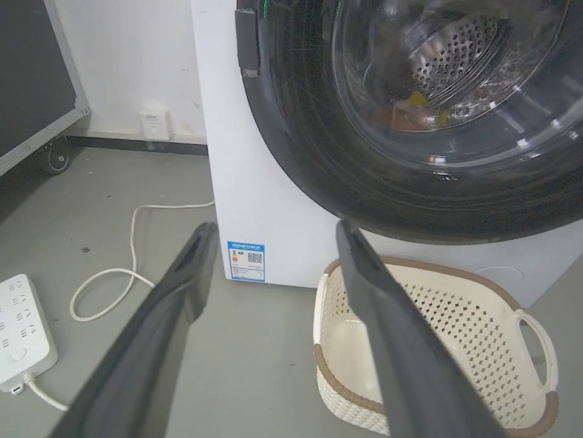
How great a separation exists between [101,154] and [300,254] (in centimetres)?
91.3

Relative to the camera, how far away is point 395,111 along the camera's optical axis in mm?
398

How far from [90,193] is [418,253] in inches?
35.69

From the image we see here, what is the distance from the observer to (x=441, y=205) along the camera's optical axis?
1.304 feet

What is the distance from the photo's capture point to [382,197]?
1.314 feet

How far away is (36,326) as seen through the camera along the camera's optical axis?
0.515m

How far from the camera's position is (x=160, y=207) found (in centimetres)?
82.2

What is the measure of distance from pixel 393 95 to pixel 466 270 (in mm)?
334

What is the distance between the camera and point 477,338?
511mm

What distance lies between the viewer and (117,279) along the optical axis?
0.635 metres

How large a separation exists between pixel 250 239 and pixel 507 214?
0.380m

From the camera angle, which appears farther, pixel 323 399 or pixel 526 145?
pixel 323 399

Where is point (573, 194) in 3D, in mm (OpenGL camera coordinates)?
(344, 30, -360)

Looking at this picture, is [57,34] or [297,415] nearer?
[297,415]

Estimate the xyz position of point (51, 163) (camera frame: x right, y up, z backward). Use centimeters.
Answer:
(-76.8, 17.8, -90.3)

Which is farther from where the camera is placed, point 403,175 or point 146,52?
point 146,52

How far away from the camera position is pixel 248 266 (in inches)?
22.57

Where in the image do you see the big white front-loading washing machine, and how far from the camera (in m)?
[283,255], 0.546 m
